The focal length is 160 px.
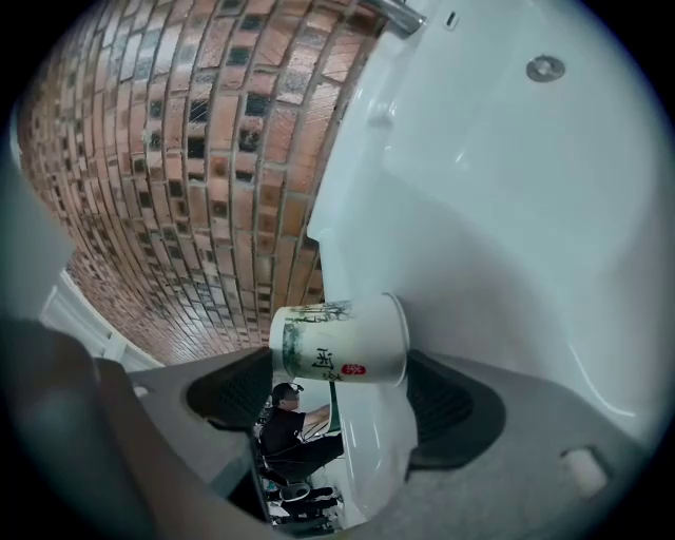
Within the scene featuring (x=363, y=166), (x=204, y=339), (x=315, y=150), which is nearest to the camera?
(x=363, y=166)

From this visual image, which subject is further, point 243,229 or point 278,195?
point 243,229

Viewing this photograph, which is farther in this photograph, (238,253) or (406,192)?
(238,253)

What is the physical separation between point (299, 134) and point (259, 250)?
314mm

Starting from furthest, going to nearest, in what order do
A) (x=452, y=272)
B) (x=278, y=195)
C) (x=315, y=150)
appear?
(x=278, y=195) > (x=315, y=150) > (x=452, y=272)

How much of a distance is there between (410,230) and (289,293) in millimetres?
526

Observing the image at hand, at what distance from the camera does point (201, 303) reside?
0.554m

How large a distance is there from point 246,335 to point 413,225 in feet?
3.198

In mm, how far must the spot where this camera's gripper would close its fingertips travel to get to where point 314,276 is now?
447

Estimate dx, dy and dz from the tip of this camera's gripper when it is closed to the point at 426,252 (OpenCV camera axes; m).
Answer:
(0.085, -0.069, 0.025)

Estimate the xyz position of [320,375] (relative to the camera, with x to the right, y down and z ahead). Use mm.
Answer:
(-12, 69, 94)

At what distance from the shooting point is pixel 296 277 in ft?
1.753

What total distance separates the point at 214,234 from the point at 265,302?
0.329 metres

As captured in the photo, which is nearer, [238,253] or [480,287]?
[480,287]

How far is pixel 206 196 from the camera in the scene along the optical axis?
0.972 feet

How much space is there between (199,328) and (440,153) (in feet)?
3.689

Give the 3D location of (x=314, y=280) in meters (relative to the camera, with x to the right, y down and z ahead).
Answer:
(-0.084, 0.033, 0.558)

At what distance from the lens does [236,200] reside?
1.063 ft

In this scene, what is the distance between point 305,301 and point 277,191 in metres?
0.431

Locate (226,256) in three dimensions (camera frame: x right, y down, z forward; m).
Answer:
(-0.339, -0.042, 0.425)

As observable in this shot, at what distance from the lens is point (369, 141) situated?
224mm

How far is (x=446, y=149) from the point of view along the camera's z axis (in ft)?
0.364

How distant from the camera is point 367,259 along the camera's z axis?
21.3 centimetres

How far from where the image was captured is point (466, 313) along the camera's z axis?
0.092 m

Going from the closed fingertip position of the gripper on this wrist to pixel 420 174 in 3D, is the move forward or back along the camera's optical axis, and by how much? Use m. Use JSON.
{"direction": "forward", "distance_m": 0.035}

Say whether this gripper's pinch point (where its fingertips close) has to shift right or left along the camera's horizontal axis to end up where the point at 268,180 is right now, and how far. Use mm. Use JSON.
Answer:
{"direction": "left", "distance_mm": 148}

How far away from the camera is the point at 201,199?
0.298 m
